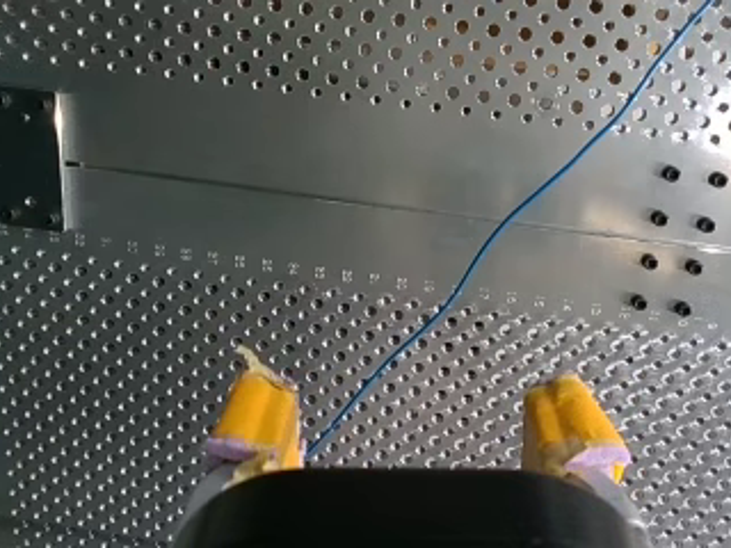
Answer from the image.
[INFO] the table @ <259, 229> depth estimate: 499 millimeters
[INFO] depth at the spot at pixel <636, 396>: 497 millimeters
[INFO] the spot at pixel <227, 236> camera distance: 504 millimeters
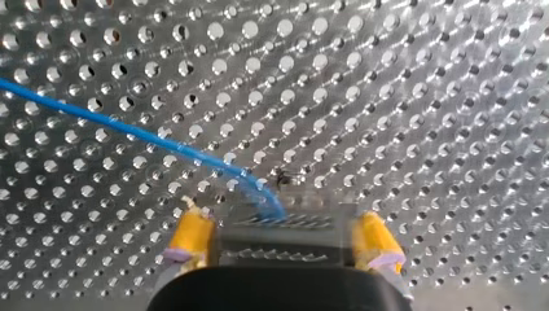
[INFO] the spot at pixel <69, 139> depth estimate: 255 millimeters
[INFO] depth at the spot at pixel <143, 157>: 259 millimeters
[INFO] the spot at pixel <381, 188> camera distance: 266 millimeters
